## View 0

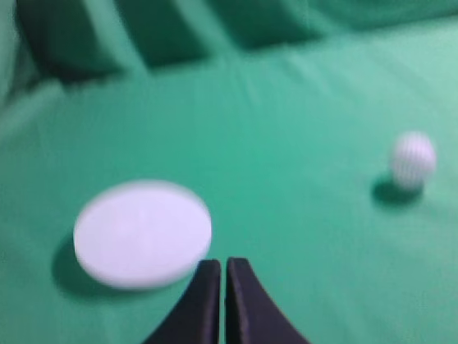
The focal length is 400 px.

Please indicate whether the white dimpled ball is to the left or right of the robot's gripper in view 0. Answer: right
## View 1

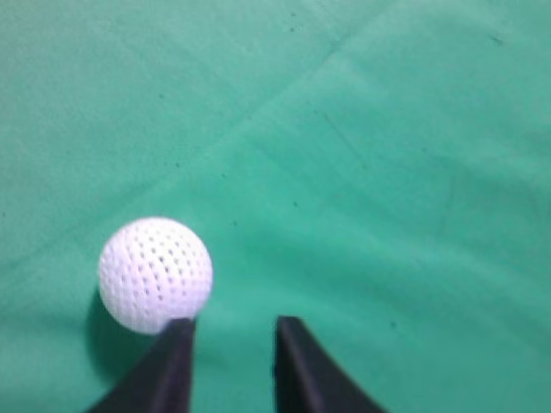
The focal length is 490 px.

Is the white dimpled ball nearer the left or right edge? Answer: left
